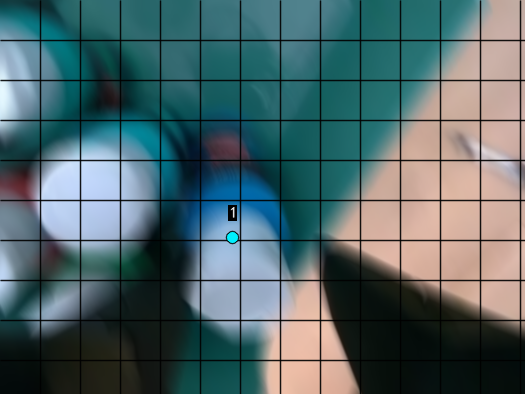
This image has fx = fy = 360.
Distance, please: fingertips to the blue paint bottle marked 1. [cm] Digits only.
2.6
